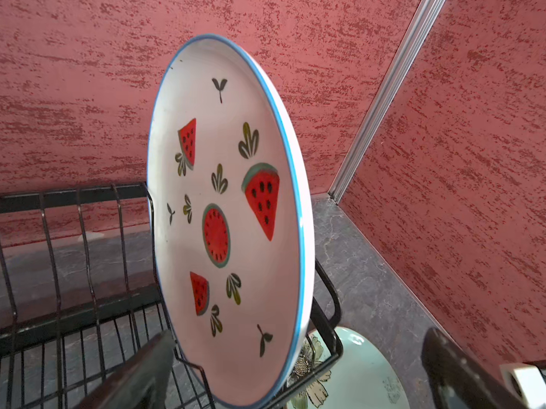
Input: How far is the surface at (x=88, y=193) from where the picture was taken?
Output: About 23.9 cm
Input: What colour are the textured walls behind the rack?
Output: Reddish pink.
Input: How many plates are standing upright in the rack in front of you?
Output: One plate is standing upright in the rack.
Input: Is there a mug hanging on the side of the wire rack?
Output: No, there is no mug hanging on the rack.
